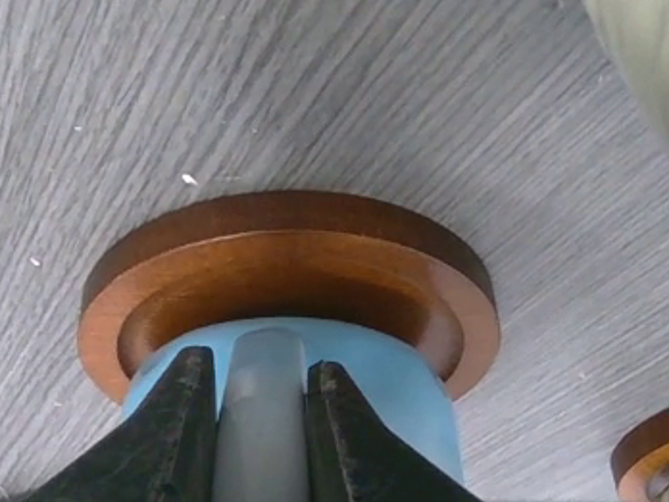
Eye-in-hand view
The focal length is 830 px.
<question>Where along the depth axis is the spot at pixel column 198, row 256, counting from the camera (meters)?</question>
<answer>approx. 0.182 m</answer>
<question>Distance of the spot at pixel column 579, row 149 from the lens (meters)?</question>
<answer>approx. 0.177 m</answer>
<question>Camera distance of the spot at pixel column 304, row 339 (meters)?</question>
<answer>approx. 0.179 m</answer>
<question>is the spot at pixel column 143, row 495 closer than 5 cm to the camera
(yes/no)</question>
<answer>no</answer>
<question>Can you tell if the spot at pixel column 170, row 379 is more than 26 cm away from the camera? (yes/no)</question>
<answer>no</answer>
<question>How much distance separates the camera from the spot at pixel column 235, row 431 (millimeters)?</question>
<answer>approx. 122 mm</answer>
